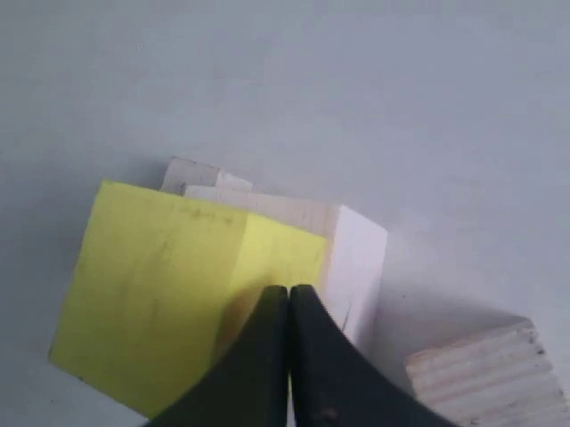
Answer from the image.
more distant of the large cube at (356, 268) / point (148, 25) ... point (148, 25)
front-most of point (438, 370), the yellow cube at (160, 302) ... the yellow cube at (160, 302)
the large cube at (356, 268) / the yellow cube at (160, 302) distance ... 10 cm
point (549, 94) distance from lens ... 22 cm
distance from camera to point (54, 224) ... 37 cm
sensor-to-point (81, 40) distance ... 40 cm
